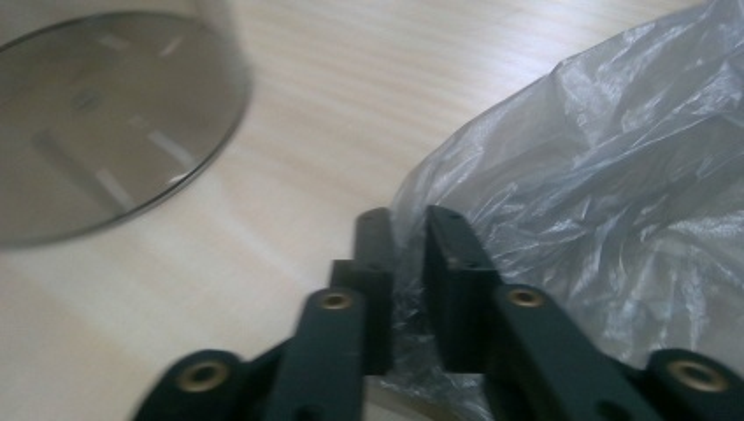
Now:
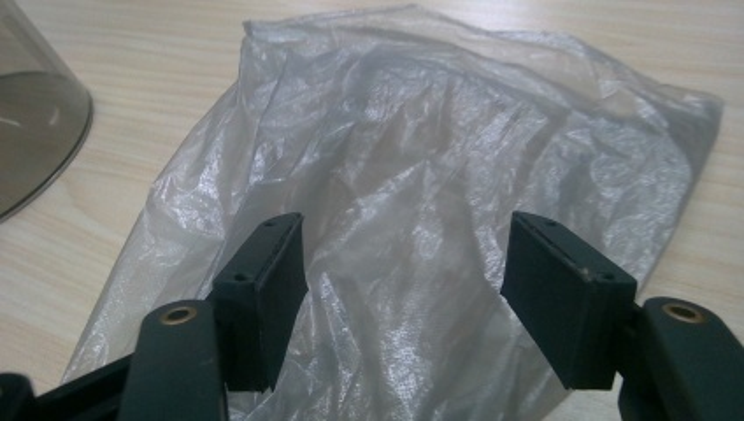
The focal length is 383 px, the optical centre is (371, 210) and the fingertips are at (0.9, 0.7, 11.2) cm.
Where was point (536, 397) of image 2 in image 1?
out of view
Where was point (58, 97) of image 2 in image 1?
[210, 50]
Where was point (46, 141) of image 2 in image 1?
[202, 110]
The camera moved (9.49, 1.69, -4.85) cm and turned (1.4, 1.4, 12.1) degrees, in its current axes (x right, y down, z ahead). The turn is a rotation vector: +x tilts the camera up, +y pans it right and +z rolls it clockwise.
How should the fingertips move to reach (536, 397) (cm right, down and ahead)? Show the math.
Same point in image 1: out of view, so can't triangulate
Depth by eye ≈ 12.1 cm
Right of the camera = (x - centre x) · depth / focal length = (536 - 371) · 12.1 / 383 = 5.2 cm
Down from the camera = (y - centre y) · depth / focal length = (397 - 210) · 12.1 / 383 = 5.9 cm
Offset = (right, down, depth) - fingertips = (5.2, 5.9, 12.1) - (0.9, 0.7, 11.2) = (4.3, 5.2, 0.9) cm
Would the fingertips close on that exact spot? no
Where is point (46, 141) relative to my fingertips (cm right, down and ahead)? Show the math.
Same point in image 1: (202, 110)
Lens distortion: small
Corrected for the turn = (202, 110) rotated by (-1.4, -1.4, -12.1) degrees = (175, 158)
Shift in x = 175 - 46 = 129 px
Pixels from centre = 175 - 371 = -196 px
Depth = (focal length · move right - pixels from centre · move ahead) / shift = (383 · 9.49 - (-196) · (-4.85)) / 129 = (3634.67 - 950.6) / 129 = 2684.07 / 129 = 20.8 cm
Right of the camera ≈ -17.8 cm
Down from the camera ≈ -3.8 cm
Offset = (right, down, depth) - fingertips = (-17.8, -3.8, 20.8) - (0.9, 0.7, 11.2) = (-18.7, -4.5, 9.6) cm
Would the fingertips close on that exact spot? no
